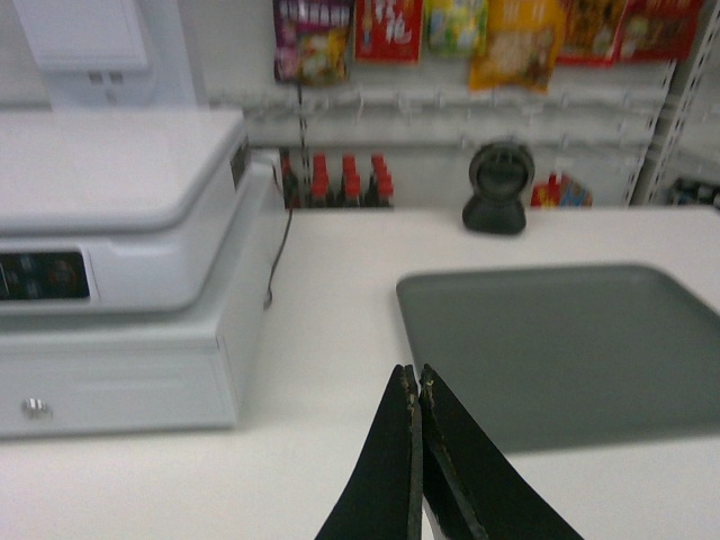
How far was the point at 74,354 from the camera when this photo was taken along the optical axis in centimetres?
31.5

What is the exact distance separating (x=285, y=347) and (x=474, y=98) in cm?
84.2

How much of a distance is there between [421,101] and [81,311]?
93.7 centimetres

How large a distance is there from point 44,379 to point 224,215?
0.597ft

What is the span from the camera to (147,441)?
1.199 ft

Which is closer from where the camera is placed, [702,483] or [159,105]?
[702,483]

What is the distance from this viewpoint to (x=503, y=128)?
111.5 centimetres

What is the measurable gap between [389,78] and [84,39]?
0.67 m

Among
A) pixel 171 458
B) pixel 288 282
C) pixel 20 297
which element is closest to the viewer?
pixel 20 297

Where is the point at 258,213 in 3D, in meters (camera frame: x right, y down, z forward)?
(-0.121, -0.074, 0.493)

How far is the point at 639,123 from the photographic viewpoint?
1.13 m

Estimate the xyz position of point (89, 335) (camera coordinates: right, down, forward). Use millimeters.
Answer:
(-192, 37, 311)

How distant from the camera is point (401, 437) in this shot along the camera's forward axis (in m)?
0.08

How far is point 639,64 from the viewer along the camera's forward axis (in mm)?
1056

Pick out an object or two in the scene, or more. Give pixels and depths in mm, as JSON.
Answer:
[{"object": "white register", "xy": [124, 270], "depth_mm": 293}]

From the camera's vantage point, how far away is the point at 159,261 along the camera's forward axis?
0.30 metres

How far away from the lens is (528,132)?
112.2 centimetres

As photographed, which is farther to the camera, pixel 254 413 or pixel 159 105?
pixel 159 105
